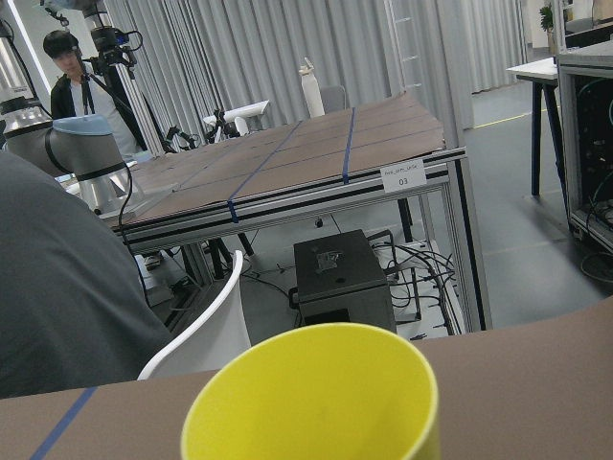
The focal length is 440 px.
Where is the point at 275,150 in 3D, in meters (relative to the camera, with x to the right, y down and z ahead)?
(-0.098, -0.255, 1.403)

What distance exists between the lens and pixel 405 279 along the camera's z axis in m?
1.789

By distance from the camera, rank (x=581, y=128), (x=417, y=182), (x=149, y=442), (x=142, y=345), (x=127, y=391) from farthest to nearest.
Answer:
(x=581, y=128)
(x=417, y=182)
(x=142, y=345)
(x=127, y=391)
(x=149, y=442)

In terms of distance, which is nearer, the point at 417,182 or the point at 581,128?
the point at 417,182

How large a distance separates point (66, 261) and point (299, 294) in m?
0.921

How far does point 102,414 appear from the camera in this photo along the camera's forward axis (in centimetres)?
30.3

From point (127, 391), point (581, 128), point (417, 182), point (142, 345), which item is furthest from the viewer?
point (581, 128)

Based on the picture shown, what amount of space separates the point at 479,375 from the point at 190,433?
0.163 metres

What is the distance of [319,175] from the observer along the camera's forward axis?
3.036 feet

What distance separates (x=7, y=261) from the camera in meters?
0.568

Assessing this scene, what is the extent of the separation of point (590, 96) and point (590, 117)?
9.4 centimetres

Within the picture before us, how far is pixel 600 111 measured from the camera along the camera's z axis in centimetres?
189.7

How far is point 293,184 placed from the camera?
91.2 cm

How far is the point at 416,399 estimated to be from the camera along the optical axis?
0.165 metres

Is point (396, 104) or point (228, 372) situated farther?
point (396, 104)

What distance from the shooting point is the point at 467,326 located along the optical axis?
3.273 ft

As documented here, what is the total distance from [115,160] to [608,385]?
111.9 cm

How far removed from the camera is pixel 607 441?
19.1 centimetres

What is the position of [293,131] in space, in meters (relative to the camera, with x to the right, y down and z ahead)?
(-0.052, -0.400, 1.776)

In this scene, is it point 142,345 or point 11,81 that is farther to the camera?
point 11,81

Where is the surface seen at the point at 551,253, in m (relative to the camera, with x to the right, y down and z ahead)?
(1.099, 0.097, 1.995)

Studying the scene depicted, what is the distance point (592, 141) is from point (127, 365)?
208.8 cm

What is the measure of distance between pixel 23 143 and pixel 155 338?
2.136 ft
